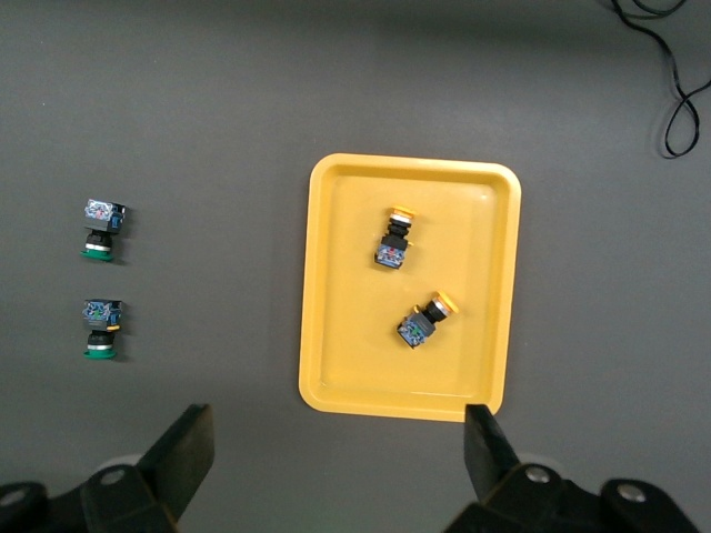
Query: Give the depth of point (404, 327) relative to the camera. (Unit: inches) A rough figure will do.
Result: 22 inches
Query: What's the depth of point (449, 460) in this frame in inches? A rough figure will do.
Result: 23 inches
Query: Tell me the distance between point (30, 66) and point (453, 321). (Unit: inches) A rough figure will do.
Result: 26 inches
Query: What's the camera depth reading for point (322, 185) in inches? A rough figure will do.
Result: 22 inches
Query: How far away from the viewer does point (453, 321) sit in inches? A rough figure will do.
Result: 23 inches
